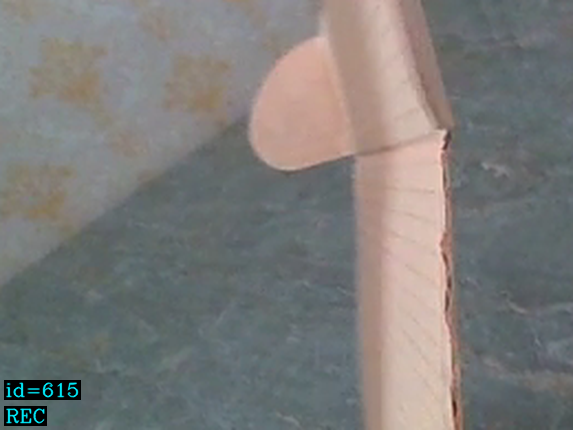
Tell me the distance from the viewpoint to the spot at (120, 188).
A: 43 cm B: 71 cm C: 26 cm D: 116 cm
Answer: B
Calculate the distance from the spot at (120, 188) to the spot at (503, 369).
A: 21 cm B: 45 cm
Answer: B
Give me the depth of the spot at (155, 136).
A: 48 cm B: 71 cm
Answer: B
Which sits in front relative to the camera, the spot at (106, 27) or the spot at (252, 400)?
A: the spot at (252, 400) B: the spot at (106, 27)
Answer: A
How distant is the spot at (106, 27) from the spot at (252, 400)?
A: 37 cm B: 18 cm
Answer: A
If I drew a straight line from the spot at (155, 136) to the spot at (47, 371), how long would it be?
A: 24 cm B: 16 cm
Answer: A
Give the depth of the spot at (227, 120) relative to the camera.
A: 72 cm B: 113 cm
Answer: A
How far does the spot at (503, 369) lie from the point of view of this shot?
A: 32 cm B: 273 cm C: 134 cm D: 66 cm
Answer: A
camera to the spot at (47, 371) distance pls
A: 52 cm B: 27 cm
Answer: A
